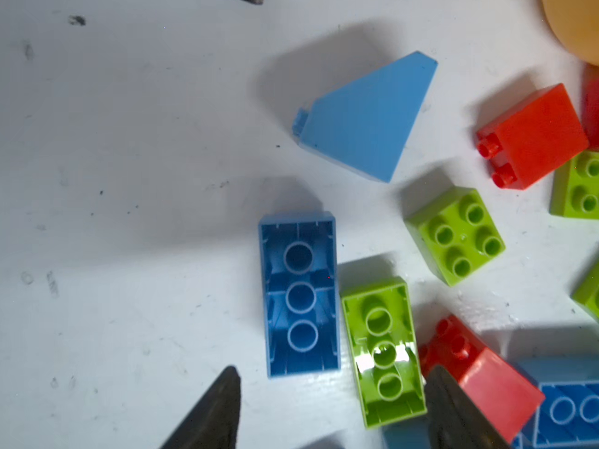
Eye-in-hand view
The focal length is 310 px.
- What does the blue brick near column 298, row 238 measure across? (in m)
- Roughly 0.032 m.
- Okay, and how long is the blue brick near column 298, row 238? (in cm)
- It's 6.6 cm long.
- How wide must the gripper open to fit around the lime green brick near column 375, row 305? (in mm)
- 31 mm, roughly.
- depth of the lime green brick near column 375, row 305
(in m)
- Roughly 0.149 m.
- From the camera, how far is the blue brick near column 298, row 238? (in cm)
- I'd say 13.2 cm.
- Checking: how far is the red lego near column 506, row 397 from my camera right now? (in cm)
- About 13.8 cm from the camera.
